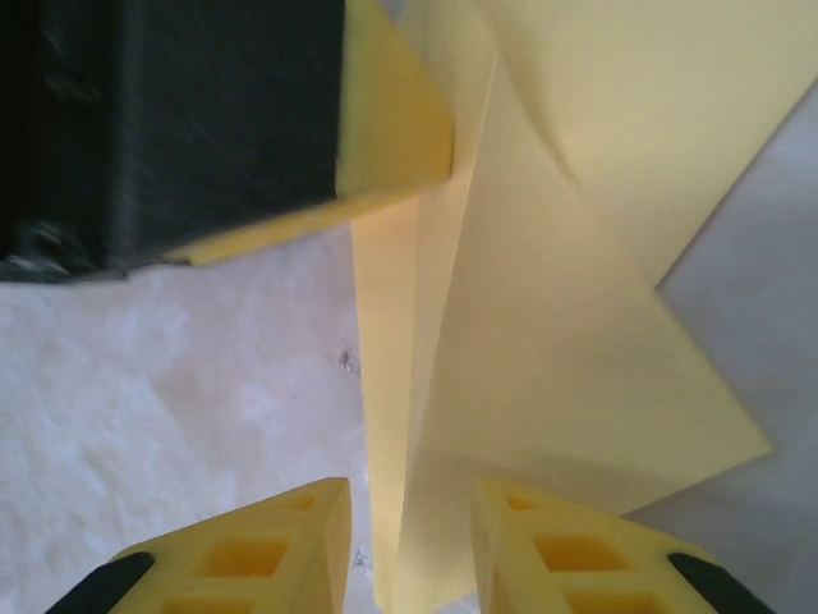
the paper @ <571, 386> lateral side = right
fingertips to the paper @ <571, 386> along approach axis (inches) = 0.9
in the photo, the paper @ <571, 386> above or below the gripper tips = above
